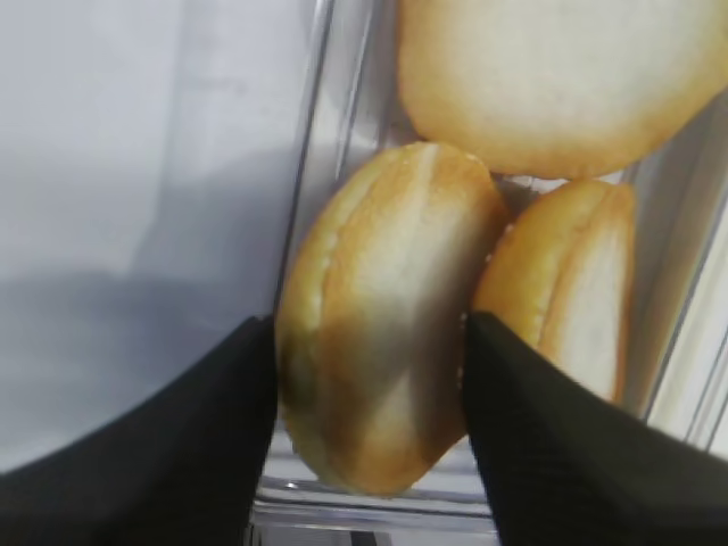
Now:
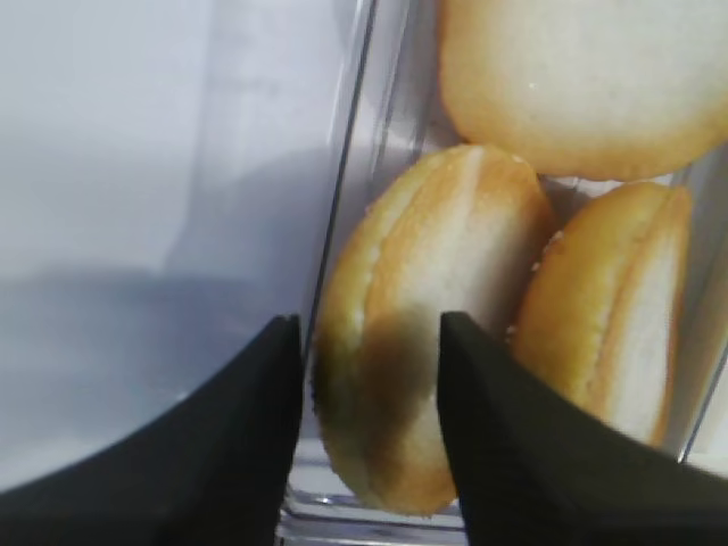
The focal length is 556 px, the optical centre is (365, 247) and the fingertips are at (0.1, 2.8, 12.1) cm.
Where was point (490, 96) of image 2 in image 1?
[446, 97]
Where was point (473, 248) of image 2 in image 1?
[429, 239]
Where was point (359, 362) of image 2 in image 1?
[317, 342]
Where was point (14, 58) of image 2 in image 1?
out of view
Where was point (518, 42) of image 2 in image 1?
[471, 47]
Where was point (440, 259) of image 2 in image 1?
[397, 249]
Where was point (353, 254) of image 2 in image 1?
[312, 242]
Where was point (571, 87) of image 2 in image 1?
[521, 90]
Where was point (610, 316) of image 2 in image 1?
[551, 299]
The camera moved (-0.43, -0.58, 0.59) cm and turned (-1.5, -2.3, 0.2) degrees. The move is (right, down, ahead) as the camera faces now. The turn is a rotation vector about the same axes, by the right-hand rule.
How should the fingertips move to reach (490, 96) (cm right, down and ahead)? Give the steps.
Match in image 1: (446, 97)
Lens distortion: small
With the camera's turn undone = (446, 97) rotated by (1.5, 2.3, -0.2) degrees = (469, 80)
Parallax in x = 469 − 490 = -21 px
Pixels from centre = 469 − 365 = 104 px
Depth = (focal length × move right − pixels from centre × move ahead) ÷ parallax = (556 × (-0.43) − 104 × 0.59) ÷ (-21) = (-239.08 − 61.36) ÷ (-21) = -300.44 ÷ (-21) = 14.3 cm
Right of the camera = (x − centre x) × depth ÷ focal length = (490 − 365) × 14.3 ÷ 556 = 3.2 cm
Down from the camera = (y − centre y) × depth ÷ focal length = (96 − 247) × 14.3 ÷ 556 = -3.9 cm
From the fingertips = (right, down, depth) − fingertips = (3.2, -3.9, 14.3) − (0.1, 2.8, 12.1) = (3.1, -6.7, 2.2) cm
Is that point where the fingertips would close? no
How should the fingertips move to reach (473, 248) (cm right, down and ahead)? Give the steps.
Match in image 1: (429, 239)
Lens distortion: small
With the camera's turn undone = (429, 239) rotated by (1.5, 2.3, -0.2) degrees = (452, 224)
Parallax in y = 224 − 248 = -24 px
Pixels from centre = 224 − 247 = -23 px
Depth = (focal length × move down − pixels from centre × move ahead) ÷ parallax = (556 × (-0.58) − (-23) × 0.59) ÷ (-24) = (-322.48 − (-13.57)) ÷ (-24) = -308.91 ÷ (-24) = 12.9 cm
Right of the camera = (x − centre x) × depth ÷ focal length = (473 − 365) × 12.9 ÷ 556 = 2.5 cm
Down from the camera = (y − centre y) × depth ÷ focal length = (248 − 247) × 12.9 ÷ 556 = 0.0 cm
From the fingertips = (right, down, depth) − fingertips = (2.5, 0.0, 12.9) − (0.1, 2.8, 12.1) = (2.4, -2.8, 0.8) cm
Is that point where the fingertips would close? no
